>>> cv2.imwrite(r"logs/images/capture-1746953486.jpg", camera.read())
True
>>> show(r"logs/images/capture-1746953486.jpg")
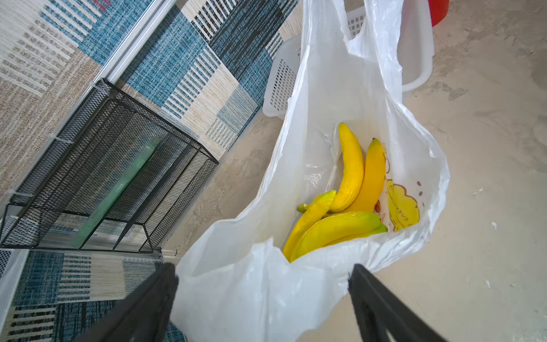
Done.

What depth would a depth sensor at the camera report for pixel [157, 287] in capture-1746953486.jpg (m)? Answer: Roughly 0.079 m
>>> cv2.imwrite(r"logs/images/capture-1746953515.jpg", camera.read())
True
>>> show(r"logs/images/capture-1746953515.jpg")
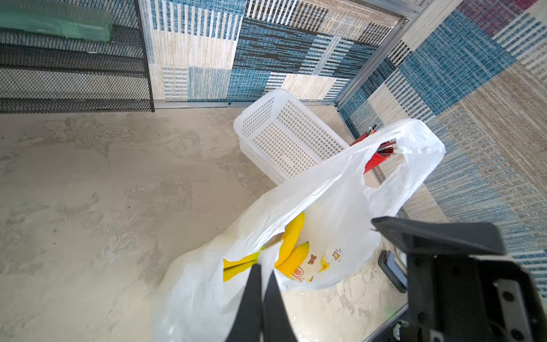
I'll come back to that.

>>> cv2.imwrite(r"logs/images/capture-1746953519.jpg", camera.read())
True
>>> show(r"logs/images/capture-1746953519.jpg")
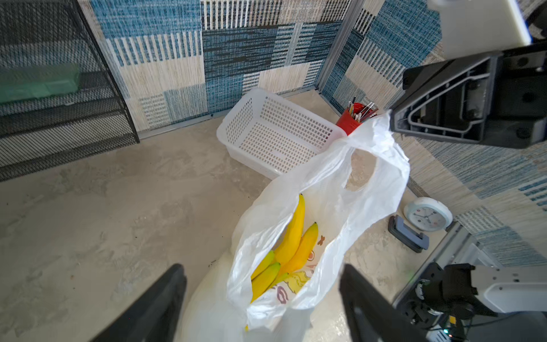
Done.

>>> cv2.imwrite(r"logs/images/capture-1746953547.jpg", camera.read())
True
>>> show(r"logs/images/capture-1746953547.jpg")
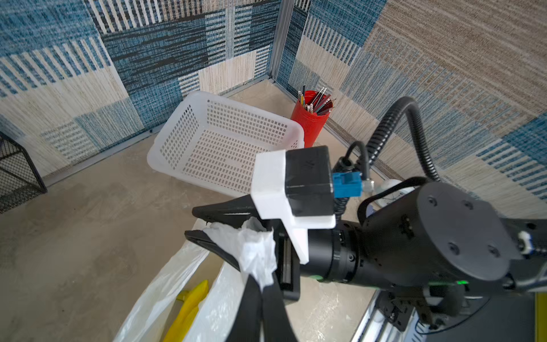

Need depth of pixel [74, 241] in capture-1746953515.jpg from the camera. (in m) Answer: Roughly 0.370 m
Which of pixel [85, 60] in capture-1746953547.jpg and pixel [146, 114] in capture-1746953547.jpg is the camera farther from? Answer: Pixel [146, 114] in capture-1746953547.jpg
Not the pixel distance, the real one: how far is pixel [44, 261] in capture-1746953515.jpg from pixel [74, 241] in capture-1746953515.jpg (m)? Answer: Roughly 0.045 m
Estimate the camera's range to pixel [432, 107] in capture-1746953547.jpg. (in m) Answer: Roughly 0.532 m
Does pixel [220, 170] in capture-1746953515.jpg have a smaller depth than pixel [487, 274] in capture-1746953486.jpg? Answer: No
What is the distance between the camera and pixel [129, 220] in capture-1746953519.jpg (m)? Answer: Roughly 0.464 m
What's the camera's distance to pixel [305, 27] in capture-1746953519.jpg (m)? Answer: Roughly 0.662 m
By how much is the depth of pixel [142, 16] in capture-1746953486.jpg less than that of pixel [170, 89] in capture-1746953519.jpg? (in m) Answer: 0.155 m
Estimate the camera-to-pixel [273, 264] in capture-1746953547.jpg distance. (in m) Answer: Roughly 0.087 m
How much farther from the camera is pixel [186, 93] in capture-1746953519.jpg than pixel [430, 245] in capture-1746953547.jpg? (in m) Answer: 0.491 m
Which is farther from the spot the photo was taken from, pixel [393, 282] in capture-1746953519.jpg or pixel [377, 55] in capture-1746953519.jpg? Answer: Pixel [377, 55] in capture-1746953519.jpg
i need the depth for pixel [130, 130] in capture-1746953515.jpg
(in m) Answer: Roughly 0.511 m
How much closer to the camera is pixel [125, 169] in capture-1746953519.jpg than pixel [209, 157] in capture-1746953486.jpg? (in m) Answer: 0.108 m
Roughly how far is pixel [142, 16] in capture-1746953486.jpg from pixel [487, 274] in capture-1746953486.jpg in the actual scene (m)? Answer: Roughly 0.748 m
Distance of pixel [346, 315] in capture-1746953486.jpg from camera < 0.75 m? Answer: Yes
